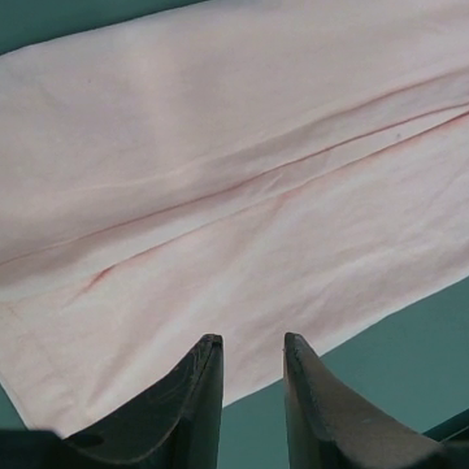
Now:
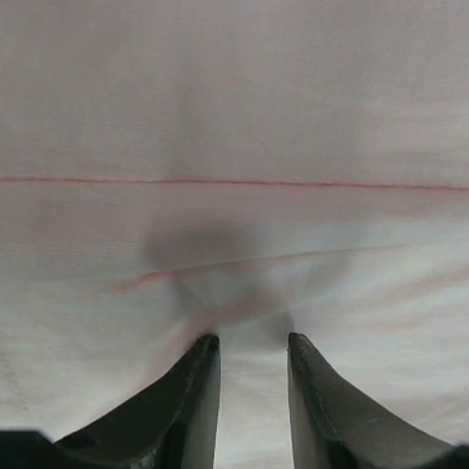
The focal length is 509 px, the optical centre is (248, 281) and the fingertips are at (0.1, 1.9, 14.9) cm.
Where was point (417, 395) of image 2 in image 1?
[272, 310]
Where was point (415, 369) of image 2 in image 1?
[259, 293]
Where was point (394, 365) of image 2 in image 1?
[247, 295]
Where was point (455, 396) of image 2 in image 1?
[296, 303]
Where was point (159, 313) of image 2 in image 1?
[110, 302]
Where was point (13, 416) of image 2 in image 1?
[57, 382]
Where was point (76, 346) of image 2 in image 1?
[76, 332]
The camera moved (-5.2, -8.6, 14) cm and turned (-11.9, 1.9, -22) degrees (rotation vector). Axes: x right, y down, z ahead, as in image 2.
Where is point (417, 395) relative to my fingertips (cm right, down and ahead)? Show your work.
In image 1: (272, 310)
Lens distortion: small
Corrected for the turn = (272, 310) rotated by (11.9, -1.9, 22) degrees = (263, 210)
Parallax in y = 210 - 395 = -185 px
Pixels from centre = 210 - 281 = -71 px
Depth = (focal length * move down - pixels from centre * move ahead) / parallax = (509 * (-8.6) - (-71) * 14) / (-185) = (-4377.4 - (-994)) / (-185) = -3383.4 / (-185) = 18.3 cm
Right of the camera = (x - centre x) * depth / focal length = (417 - 248) * 18.3 / 509 = 6.1 cm
Down from the camera = (y - centre y) * depth / focal length = (395 - 281) * 18.3 / 509 = 4.1 cm
Offset = (right, down, depth) - fingertips = (6.1, 4.1, 18.3) - (0.1, 1.9, 14.9) = (6.0, 2.2, 3.4) cm
If I closed now, would that point be between the fingertips? no
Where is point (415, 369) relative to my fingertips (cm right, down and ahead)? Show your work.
In image 1: (259, 293)
Lens distortion: small
Corrected for the turn = (259, 293) rotated by (11.9, -1.9, 22) degrees = (257, 189)
Parallax in y = 189 - 369 = -180 px
Pixels from centre = 189 - 281 = -92 px
Depth = (focal length * move down - pixels from centre * move ahead) / parallax = (509 * (-8.6) - (-92) * 14) / (-180) = (-4377.4 - (-1288)) / (-180) = -3089.4 / (-180) = 17.2 cm
Right of the camera = (x - centre x) * depth / focal length = (415 - 248) * 17.2 / 509 = 5.6 cm
Down from the camera = (y - centre y) * depth / focal length = (369 - 281) * 17.2 / 509 = 3.0 cm
Offset = (right, down, depth) - fingertips = (5.6, 3.0, 17.2) - (0.1, 1.9, 14.9) = (5.5, 1.1, 2.3) cm
If I closed now, would that point be between the fingertips? no
